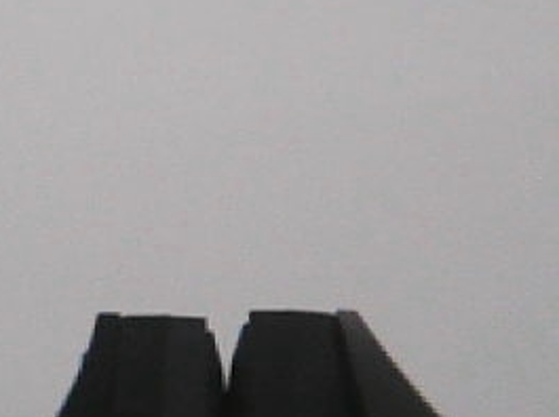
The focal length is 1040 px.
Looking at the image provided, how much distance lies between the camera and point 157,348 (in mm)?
100

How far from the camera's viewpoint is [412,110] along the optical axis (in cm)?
92.0

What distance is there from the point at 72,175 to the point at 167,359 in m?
0.851

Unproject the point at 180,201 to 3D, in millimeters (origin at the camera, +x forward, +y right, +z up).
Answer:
(929, -89, 7)

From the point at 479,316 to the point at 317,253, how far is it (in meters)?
0.150

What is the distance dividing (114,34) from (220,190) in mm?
171

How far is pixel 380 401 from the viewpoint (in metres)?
0.093

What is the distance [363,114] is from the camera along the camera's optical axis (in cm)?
92.1

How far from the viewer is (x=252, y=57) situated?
36.23 inches

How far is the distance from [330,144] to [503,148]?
0.493ft

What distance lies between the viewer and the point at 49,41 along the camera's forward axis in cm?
92.2

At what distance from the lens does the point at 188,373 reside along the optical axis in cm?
9.5

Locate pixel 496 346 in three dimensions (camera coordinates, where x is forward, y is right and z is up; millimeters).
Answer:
(931, 187, -118)

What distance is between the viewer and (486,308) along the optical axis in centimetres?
92.9

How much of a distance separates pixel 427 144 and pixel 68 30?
337 mm

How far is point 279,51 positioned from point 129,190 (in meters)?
0.184

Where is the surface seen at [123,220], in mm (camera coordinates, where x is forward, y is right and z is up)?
(931, -140, -10)

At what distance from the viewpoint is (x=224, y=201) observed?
92.8 cm
